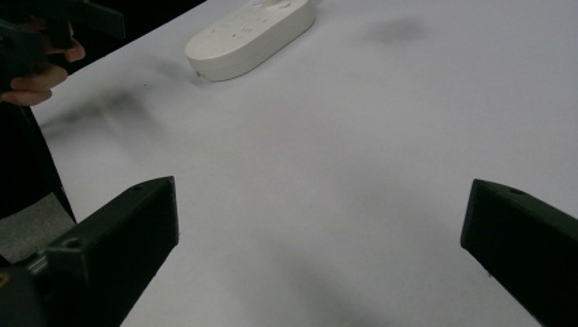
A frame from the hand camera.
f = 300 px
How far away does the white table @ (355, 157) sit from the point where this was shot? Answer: ~0.208 m
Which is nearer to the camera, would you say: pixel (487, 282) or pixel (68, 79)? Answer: pixel (487, 282)
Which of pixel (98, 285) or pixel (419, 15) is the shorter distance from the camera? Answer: pixel (98, 285)
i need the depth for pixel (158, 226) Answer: ~0.084 m
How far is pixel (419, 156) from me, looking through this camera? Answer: ~0.193 m
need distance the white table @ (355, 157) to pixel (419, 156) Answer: ~0.041 m
